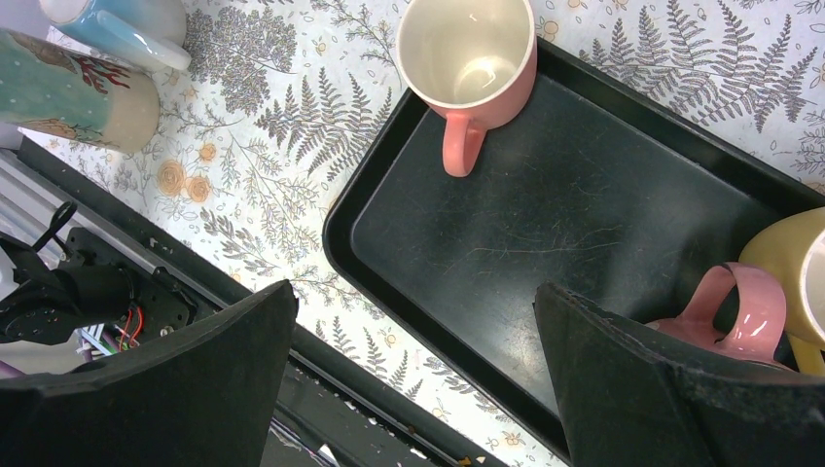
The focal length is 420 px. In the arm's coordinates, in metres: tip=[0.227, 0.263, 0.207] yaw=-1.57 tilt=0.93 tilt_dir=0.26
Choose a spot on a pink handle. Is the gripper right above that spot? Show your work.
Pink handle: at (462, 133)
Where the gripper would land: (498, 263)
Offset right in the picture: about -0.008 m
Offset up in the picture: about 0.083 m
Picture right, in the arm's axes = (cos(yaw), sin(yaw)) = (cos(-1.57), sin(-1.57)) = (0.001, -1.000)
Picture up, in the arm's axes = (-sin(yaw), cos(yaw)) = (1.000, 0.001)
Move = offset right * picture right + offset up * picture up = -0.008 * (0.001, -1.000) + 0.083 * (1.000, 0.001) = (0.083, 0.008) m
New position = tip + move = (0.227, 0.263) + (0.083, 0.008) = (0.310, 0.271) m
Length of the move = sqrt(0.083^2 + 0.008^2) = 0.083 m
Lined up (within 0.02 m)? 0.083 >= 0.02, so no
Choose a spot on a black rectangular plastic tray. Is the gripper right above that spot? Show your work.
Black rectangular plastic tray: at (608, 199)
Where the gripper would land: (498, 263)
Offset right in the picture: about 0.082 m
Offset up in the picture: about 0.049 m
Picture right, in the arm's axes = (cos(yaw), sin(yaw)) = (cos(-1.57), sin(-1.57)) = (0.001, -1.000)
Picture up, in the arm's axes = (-sin(yaw), cos(yaw)) = (1.000, 0.001)
Move = offset right * picture right + offset up * picture up = 0.082 * (0.001, -1.000) + 0.049 * (1.000, 0.001) = (0.049, -0.082) m
New position = tip + move = (0.227, 0.263) + (0.049, -0.082) = (0.276, 0.181) m
Length of the move = sqrt(0.049^2 + (-0.082)^2) = 0.096 m
Lined up (within 0.02 m)? 0.096 >= 0.02, so no
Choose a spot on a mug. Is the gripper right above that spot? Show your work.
Mug: at (468, 51)
Where the gripper would land: (498, 263)
Offset right in the picture: about -0.018 m
Offset up in the picture: about 0.162 m
Picture right, in the arm's axes = (cos(yaw), sin(yaw)) = (cos(-1.57), sin(-1.57)) = (0.001, -1.000)
Picture up, in the arm's axes = (-sin(yaw), cos(yaw)) = (1.000, 0.001)
Move = offset right * picture right + offset up * picture up = -0.018 * (0.001, -1.000) + 0.162 * (1.000, 0.001) = (0.162, 0.018) m
New position = tip + move = (0.227, 0.263) + (0.162, 0.018) = (0.389, 0.281) m
Length of the move = sqrt(0.162^2 + 0.018^2) = 0.163 m
Lined up (within 0.02 m)? 0.163 >= 0.02, so no
